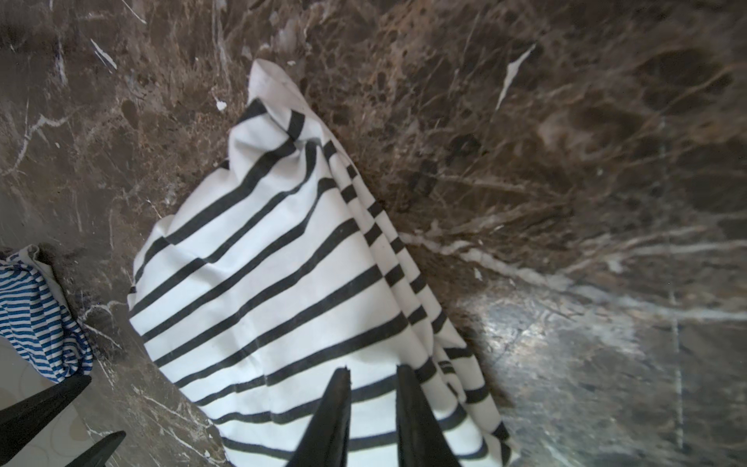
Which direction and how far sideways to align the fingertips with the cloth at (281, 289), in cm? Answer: My estimate is 4.8 centimeters to the left.
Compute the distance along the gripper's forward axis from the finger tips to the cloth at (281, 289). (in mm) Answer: That'd be 44 millimeters.
